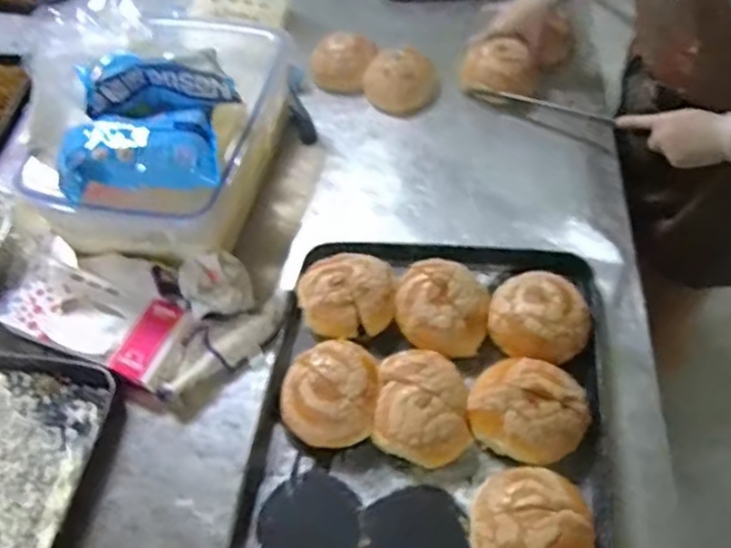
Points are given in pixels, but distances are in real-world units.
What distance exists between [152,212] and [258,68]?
1.062ft

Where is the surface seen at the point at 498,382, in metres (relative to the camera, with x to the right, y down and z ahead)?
(0.151, 0.123, 0.727)

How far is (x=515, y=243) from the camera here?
0.916 metres

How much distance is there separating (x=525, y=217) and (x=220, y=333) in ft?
1.512

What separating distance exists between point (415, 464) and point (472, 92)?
623 mm

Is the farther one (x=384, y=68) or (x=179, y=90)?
(x=384, y=68)

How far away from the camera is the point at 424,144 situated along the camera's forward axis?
1.024 metres

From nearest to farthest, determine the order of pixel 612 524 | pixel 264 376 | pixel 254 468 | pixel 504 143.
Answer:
1. pixel 612 524
2. pixel 254 468
3. pixel 264 376
4. pixel 504 143

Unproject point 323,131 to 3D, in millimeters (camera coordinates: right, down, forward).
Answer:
(-71, -240, 1076)

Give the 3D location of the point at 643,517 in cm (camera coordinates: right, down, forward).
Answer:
(28.1, 24.6, 64.7)

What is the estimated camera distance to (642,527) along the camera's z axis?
644 mm

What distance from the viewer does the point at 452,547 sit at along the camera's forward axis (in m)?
0.676

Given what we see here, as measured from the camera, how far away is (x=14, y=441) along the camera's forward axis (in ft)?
2.514

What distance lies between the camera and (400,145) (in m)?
1.026

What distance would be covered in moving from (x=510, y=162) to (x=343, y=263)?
0.331 m

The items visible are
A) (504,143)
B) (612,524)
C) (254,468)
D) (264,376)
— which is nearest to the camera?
(612,524)

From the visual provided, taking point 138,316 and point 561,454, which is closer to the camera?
point 561,454

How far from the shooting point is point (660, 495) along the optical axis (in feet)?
2.197

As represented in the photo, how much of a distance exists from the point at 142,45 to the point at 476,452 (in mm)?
752

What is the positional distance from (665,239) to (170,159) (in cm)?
73.7

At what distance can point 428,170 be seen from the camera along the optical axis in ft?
3.296

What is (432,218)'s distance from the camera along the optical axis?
3.182 ft
